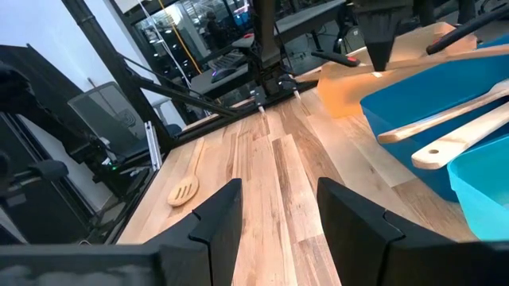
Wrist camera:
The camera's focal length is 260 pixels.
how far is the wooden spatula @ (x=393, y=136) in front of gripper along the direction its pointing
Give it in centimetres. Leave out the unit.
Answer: 13.0
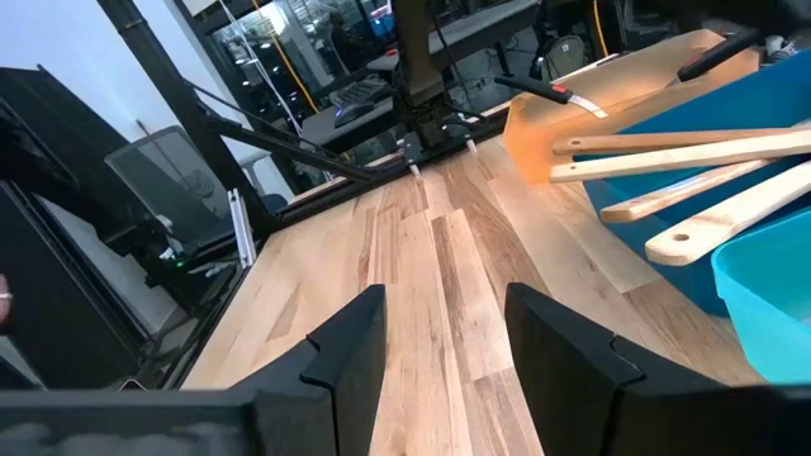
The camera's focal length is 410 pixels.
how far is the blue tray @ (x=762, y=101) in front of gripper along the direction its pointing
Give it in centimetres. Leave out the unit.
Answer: 29.3
